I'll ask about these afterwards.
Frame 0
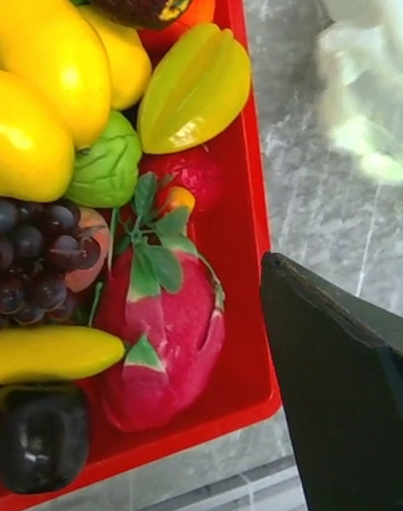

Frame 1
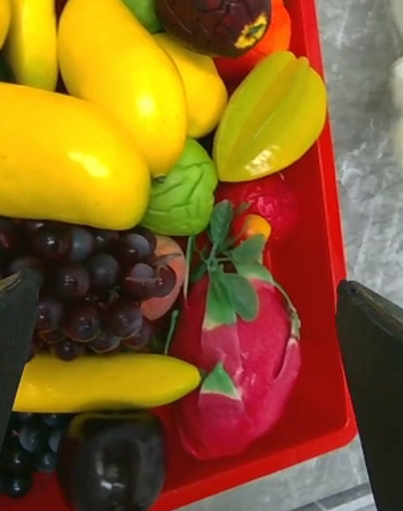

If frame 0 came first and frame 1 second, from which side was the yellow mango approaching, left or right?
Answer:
Left.
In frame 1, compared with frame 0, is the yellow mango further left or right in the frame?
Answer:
Right.
